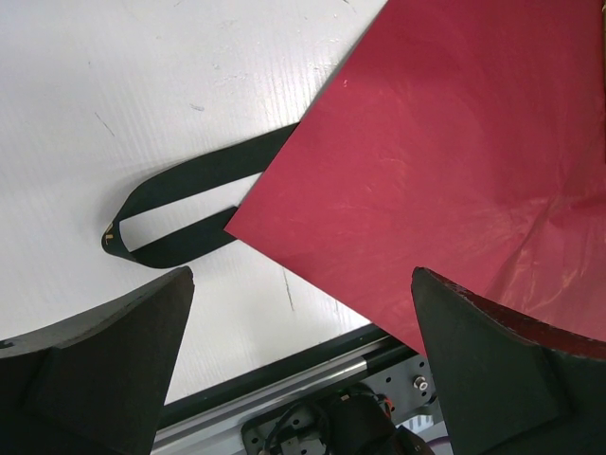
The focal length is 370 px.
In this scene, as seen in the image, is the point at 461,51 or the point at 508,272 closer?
the point at 461,51

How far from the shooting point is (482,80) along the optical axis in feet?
1.044

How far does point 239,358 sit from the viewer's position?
30.9 cm

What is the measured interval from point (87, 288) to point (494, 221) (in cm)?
35.9

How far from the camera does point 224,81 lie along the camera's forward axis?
0.246 meters

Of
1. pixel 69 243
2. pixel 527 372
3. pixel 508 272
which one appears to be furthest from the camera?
pixel 508 272

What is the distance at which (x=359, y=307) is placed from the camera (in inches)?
13.37

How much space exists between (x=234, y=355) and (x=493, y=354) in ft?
0.837

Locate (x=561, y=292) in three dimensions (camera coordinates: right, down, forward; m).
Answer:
(0.306, 0.070, 0.440)

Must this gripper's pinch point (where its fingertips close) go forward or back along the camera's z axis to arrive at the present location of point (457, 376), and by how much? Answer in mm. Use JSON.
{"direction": "back", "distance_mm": 45}

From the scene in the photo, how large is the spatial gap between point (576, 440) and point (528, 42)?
0.365 metres

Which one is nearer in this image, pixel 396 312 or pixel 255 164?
pixel 255 164

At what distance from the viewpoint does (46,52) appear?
20.8cm

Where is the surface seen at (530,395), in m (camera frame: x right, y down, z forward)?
(0.043, 0.031, 0.071)

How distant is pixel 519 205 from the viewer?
0.373 meters

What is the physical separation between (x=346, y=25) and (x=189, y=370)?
0.941 feet

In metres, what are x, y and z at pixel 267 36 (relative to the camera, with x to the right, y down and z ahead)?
(-0.026, -0.132, 0.247)

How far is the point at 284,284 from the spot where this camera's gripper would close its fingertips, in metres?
0.158

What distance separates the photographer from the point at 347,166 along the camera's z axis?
0.969ft

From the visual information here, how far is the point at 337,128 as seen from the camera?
28.3cm

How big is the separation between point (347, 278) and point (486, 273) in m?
0.160

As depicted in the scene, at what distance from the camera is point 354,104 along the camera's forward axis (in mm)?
283

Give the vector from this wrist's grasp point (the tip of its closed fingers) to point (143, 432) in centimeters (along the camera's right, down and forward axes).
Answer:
(-4.5, 4.0, -4.4)

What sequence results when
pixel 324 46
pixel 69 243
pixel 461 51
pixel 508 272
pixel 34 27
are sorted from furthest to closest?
1. pixel 508 272
2. pixel 461 51
3. pixel 324 46
4. pixel 69 243
5. pixel 34 27

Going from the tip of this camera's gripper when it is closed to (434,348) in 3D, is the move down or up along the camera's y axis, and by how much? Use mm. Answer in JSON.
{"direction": "down", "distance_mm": 21}

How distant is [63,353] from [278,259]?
227 mm

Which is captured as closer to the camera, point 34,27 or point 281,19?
point 34,27
